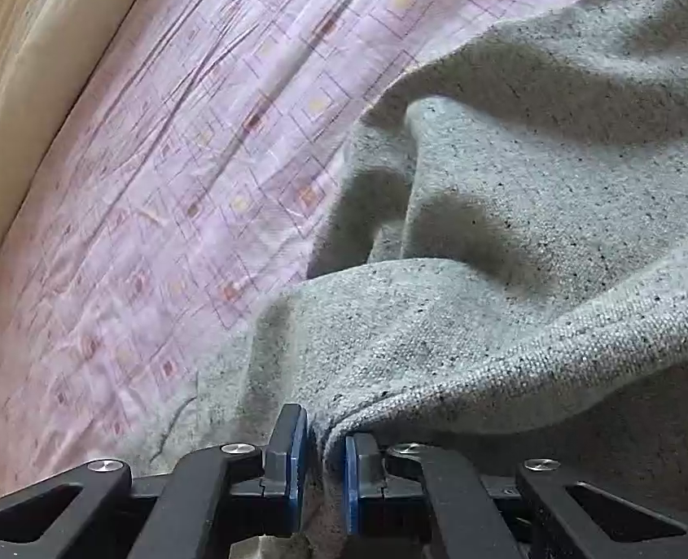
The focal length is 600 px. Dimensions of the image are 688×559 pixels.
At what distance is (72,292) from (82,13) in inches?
12.86

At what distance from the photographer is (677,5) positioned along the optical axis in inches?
6.39

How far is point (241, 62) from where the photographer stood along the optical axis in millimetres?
431

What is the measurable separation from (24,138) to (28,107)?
41 millimetres

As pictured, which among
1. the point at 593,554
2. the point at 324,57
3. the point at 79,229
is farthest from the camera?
the point at 79,229

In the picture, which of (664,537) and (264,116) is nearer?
(664,537)

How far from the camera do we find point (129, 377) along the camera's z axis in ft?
1.469

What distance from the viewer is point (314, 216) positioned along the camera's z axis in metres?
0.346

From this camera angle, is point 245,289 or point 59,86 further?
point 59,86

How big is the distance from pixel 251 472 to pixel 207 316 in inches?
11.99

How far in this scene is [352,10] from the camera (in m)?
0.360

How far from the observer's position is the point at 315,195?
348 mm

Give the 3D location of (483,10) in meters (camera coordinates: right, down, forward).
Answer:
(0.073, -0.141, 0.292)

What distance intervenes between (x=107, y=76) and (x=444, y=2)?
0.443 m

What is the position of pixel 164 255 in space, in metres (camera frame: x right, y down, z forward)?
(-0.135, -0.019, 0.448)

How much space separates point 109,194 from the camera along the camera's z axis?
537 mm

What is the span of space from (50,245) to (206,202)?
11.94 inches

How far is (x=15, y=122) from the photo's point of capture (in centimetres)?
66.1

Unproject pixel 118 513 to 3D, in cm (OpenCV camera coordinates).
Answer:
(-3.3, 3.5, 8.2)

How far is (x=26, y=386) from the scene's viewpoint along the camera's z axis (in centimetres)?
60.2

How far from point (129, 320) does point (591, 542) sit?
443 millimetres

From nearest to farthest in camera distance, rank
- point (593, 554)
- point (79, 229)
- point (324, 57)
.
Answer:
point (593, 554) → point (324, 57) → point (79, 229)
